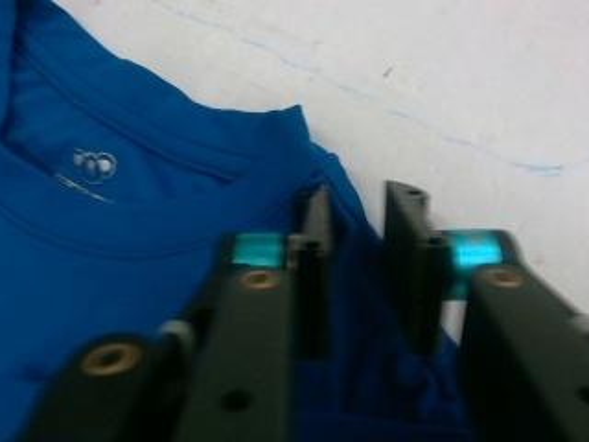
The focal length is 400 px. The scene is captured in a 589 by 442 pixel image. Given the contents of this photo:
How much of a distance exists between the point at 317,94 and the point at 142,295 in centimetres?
8.2

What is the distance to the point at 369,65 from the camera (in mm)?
135

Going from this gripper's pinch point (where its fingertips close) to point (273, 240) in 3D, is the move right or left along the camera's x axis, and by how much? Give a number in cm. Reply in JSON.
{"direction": "left", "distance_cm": 1.9}

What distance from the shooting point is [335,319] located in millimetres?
97

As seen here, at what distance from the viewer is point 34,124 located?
129 mm

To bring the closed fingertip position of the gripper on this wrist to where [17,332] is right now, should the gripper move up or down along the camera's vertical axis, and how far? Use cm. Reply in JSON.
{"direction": "down", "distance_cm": 2.0}

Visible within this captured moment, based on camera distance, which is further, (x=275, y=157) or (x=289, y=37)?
(x=289, y=37)

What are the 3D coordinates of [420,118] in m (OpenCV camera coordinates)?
(0.040, -0.032, 0.124)

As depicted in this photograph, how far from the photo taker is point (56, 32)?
151 millimetres

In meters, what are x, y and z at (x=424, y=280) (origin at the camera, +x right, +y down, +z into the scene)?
(0.026, 0.012, 0.079)

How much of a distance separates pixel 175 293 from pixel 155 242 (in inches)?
0.60

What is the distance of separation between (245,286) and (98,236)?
59 mm

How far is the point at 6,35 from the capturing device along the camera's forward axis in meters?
0.150

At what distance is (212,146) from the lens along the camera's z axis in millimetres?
118

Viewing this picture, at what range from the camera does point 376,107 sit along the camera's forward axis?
0.419 feet

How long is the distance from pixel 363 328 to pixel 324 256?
2.8cm

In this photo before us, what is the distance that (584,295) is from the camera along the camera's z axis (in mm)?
99

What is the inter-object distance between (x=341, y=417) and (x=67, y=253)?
0.082 metres

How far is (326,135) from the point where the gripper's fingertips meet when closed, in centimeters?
3.9

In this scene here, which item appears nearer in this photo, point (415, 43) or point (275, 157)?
point (275, 157)

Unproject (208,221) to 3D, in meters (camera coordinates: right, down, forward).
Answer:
(-0.023, 0.000, 0.109)

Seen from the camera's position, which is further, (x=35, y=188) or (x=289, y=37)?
(x=289, y=37)

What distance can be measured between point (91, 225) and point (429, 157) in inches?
3.87

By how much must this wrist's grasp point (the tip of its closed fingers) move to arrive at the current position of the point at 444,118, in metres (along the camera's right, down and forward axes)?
(0.032, -0.041, 0.011)

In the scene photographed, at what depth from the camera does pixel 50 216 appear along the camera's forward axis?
11.3 cm
